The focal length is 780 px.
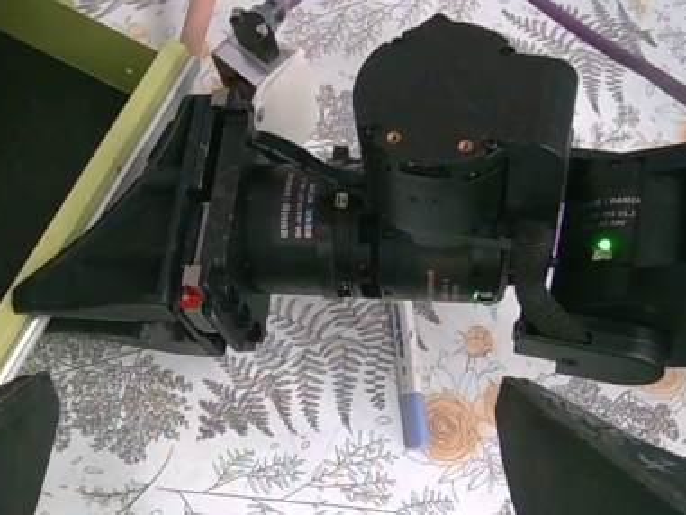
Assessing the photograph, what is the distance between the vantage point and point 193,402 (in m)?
0.408

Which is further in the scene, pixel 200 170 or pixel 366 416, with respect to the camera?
pixel 366 416

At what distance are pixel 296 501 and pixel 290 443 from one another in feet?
0.100

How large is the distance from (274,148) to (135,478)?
0.186m

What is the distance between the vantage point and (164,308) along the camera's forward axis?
300 mm

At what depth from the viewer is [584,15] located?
58.2cm

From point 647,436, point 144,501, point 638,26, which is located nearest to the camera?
point 144,501

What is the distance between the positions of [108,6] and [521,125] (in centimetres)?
34.3

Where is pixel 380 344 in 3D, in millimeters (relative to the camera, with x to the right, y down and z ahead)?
(20, 51, 447)

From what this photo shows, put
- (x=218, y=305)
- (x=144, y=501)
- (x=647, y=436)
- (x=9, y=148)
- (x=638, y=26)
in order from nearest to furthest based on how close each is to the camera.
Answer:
(x=218, y=305), (x=144, y=501), (x=9, y=148), (x=647, y=436), (x=638, y=26)

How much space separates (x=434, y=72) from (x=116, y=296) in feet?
0.502

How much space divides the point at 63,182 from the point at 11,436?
1.056ft

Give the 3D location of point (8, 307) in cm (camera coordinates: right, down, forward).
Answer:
(-14.4, 2.1, 32.2)

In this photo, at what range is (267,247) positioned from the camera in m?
0.314

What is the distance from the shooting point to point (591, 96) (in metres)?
0.555

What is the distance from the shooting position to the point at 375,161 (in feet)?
0.830

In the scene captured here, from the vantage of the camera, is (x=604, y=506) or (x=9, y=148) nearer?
(x=604, y=506)

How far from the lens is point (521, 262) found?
279 mm

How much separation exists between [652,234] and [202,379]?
0.782 feet

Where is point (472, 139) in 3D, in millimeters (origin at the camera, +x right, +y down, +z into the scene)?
(38, -35, 238)

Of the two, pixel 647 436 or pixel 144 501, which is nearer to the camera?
pixel 144 501

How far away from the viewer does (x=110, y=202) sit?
362 millimetres

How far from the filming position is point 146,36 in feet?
1.595
